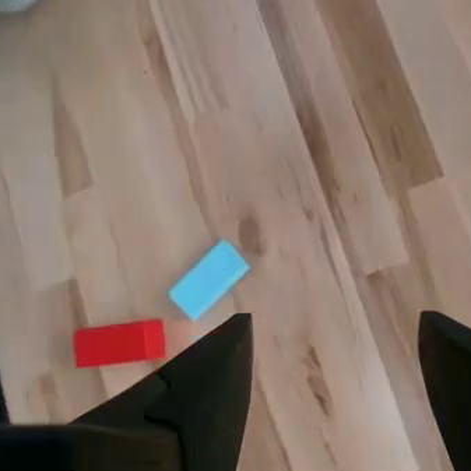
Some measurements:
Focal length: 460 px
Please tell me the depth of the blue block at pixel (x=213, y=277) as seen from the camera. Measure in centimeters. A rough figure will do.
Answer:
35 cm
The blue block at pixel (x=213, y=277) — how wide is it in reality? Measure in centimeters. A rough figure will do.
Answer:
3 cm
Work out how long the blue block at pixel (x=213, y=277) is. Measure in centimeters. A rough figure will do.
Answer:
6 cm
